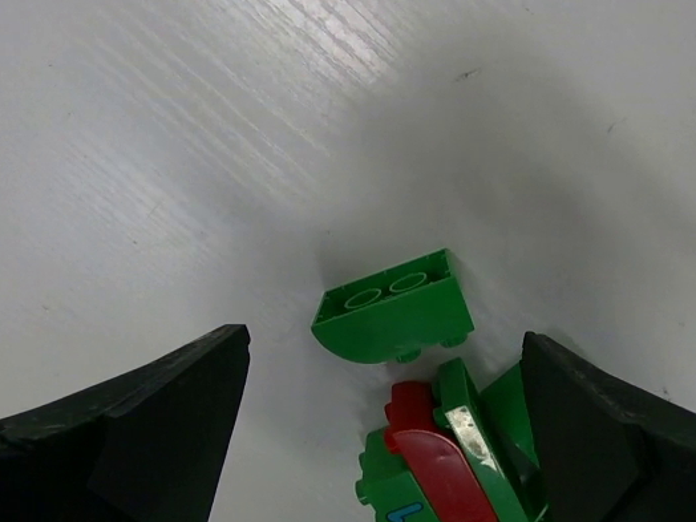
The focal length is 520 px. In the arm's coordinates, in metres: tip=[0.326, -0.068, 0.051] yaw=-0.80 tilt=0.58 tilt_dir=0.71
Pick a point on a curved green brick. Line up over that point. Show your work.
Curved green brick: pixel (392, 308)
Going straight down, the gripper lands at: (381, 327)
Gap right in the image ≈ 0.003 m
Gap up in the image ≈ 0.006 m
Image right, in the arm's axes = (cos(yaw), sin(yaw)) = (cos(-0.80), sin(-0.80)) = (0.697, -0.717)
Image up, in the arm's axes = (-sin(yaw), cos(yaw)) = (0.717, 0.697)
Move = gap right × image right + gap up × image up = 0.003 × (0.697, -0.717) + 0.006 × (0.717, 0.697) = (0.006, 0.002) m
Goal = tip + move = (0.326, -0.068) + (0.006, 0.002) = (0.332, -0.066) m
Length of the move = √(0.006² + 0.002²) = 0.006 m
Already lined up (within 0.02 m)? 0.006 < 0.02, so yes
